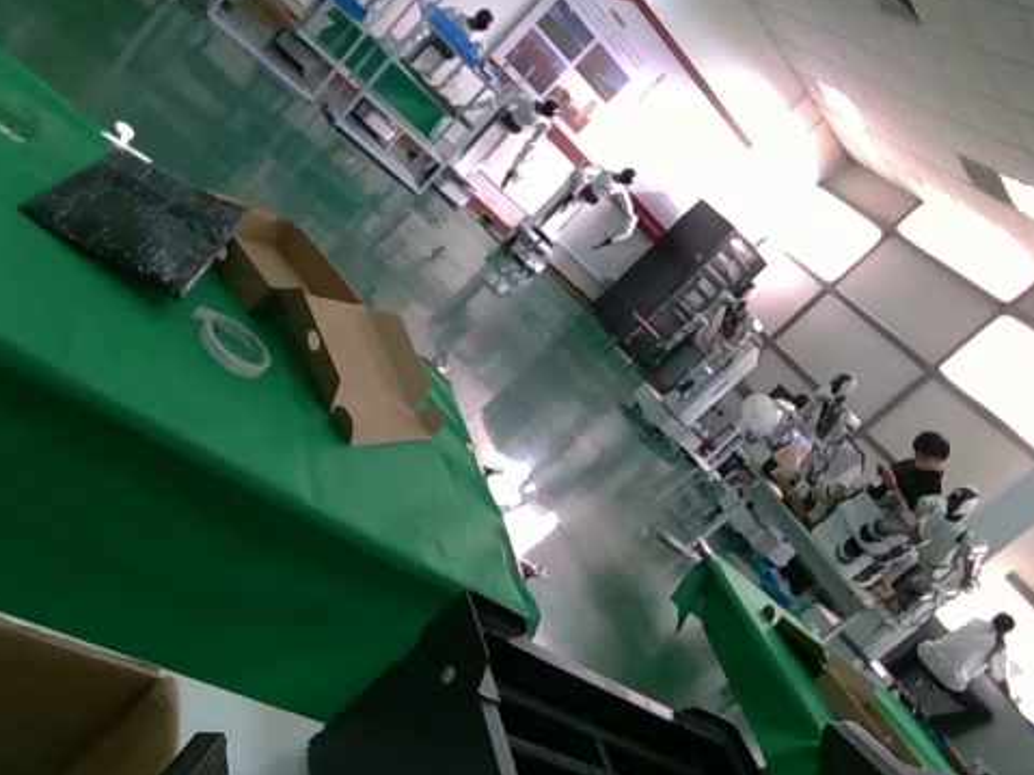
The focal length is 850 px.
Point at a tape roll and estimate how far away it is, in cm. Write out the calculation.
Location: (229, 342)
Edges: (195, 309), (261, 374)
Span in the image = √((261 − 195)² + (374 − 309)²) = 93 px
True span ≈ 10.5 cm
Distance = focal length × true span ÷ span in the image = 850 × 10.5 ÷ 93 = 96.0 cm
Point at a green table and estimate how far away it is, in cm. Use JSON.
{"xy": [24, 426], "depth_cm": 71.7}
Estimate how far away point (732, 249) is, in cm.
815.8
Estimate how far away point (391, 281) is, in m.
5.136
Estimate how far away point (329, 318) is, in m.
1.098
